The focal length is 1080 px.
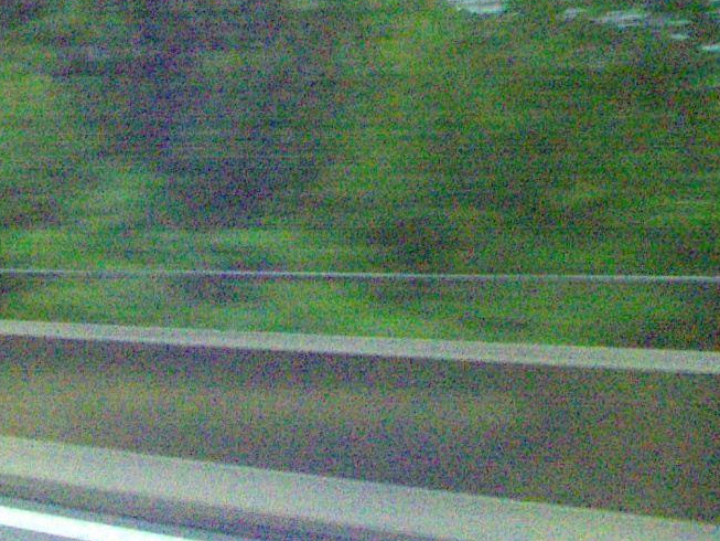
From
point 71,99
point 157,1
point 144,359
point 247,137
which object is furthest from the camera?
point 157,1

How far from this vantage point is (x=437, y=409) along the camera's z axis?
5.93 metres

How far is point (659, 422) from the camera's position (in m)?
5.47

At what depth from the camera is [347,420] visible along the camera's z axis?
20.2ft

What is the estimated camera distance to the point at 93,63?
68.6 feet

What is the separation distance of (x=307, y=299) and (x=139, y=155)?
11.1 metres

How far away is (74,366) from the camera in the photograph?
6.96m

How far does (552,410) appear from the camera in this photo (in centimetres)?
567

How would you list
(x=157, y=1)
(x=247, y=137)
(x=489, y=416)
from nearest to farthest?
(x=489, y=416) → (x=247, y=137) → (x=157, y=1)

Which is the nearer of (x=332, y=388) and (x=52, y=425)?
(x=332, y=388)

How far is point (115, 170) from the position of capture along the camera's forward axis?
59.0ft

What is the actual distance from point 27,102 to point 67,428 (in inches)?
459

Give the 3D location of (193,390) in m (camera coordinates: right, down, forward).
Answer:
(-1.02, 0.70, 6.52)

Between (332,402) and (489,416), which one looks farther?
(332,402)

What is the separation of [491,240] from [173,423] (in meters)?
10.8

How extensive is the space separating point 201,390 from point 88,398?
2.93 feet

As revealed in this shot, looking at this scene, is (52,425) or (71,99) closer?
(52,425)

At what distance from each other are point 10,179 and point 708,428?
54.9 feet

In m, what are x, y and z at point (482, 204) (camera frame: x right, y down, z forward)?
(1.88, -1.03, 17.78)

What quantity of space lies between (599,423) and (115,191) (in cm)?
1304

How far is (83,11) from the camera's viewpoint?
2310 cm

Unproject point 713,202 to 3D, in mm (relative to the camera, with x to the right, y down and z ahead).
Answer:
(4114, -795, 13595)

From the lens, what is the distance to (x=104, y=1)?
2286 centimetres
